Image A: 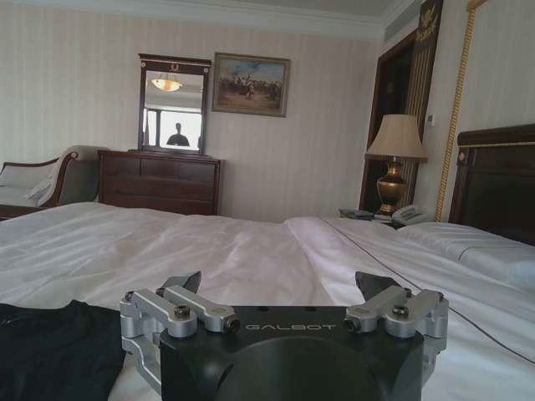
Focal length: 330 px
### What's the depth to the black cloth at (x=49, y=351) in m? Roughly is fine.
About 0.5 meters

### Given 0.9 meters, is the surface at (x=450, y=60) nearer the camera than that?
No

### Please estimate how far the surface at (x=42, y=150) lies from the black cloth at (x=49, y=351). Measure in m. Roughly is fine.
About 3.7 meters

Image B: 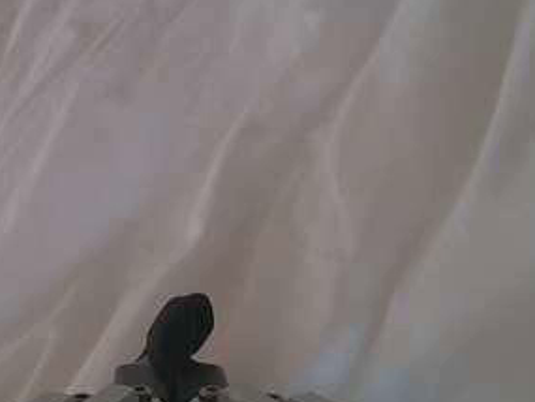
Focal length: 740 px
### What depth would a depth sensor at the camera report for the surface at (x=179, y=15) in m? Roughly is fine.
About 0.5 meters

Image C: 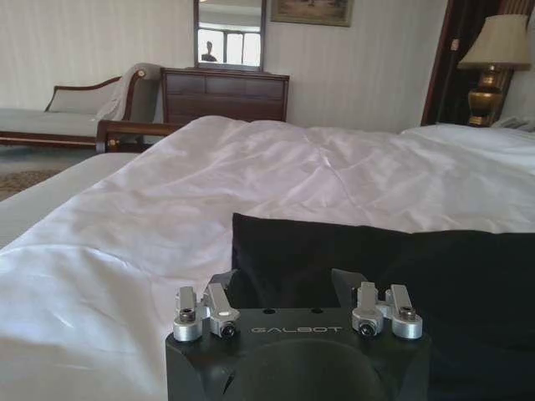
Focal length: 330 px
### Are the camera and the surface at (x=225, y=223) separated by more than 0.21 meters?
Yes

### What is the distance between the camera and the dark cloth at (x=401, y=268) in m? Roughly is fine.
About 0.4 meters

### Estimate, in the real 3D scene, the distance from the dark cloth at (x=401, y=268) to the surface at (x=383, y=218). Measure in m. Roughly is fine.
About 0.2 meters

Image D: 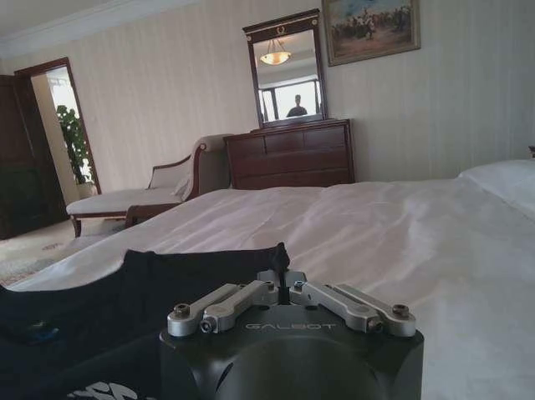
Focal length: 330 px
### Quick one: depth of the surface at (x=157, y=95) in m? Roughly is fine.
About 3.7 meters

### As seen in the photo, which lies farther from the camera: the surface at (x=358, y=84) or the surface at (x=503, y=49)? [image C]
The surface at (x=358, y=84)

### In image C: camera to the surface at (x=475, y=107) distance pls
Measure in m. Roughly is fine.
About 2.4 meters

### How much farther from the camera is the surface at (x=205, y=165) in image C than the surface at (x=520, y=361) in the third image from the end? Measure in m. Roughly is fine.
0.6 meters

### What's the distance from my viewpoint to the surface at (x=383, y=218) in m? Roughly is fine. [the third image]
About 0.5 meters

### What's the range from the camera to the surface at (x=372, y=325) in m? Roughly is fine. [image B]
About 0.2 meters

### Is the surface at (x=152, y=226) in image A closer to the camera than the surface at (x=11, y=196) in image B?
No

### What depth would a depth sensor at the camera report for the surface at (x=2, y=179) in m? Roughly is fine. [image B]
About 0.5 meters

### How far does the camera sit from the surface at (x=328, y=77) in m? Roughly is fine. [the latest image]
About 3.1 meters

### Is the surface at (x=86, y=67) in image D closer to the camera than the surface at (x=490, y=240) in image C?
No

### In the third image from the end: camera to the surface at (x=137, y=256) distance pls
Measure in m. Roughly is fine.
About 0.3 meters

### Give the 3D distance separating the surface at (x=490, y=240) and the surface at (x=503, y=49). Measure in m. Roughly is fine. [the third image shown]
About 2.3 meters

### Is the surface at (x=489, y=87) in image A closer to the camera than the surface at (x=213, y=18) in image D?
Yes

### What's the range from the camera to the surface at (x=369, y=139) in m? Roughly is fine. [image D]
About 3.2 meters

